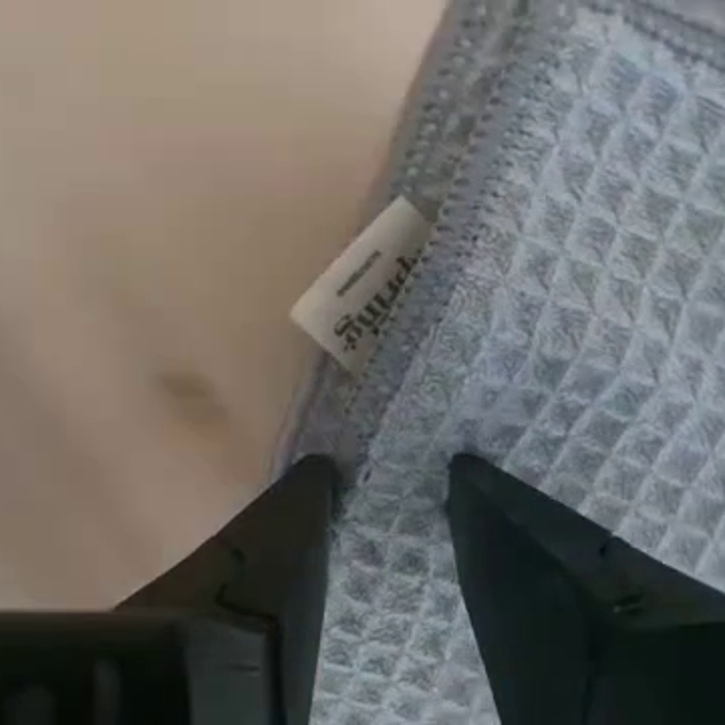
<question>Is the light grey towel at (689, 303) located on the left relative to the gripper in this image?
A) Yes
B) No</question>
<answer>B</answer>
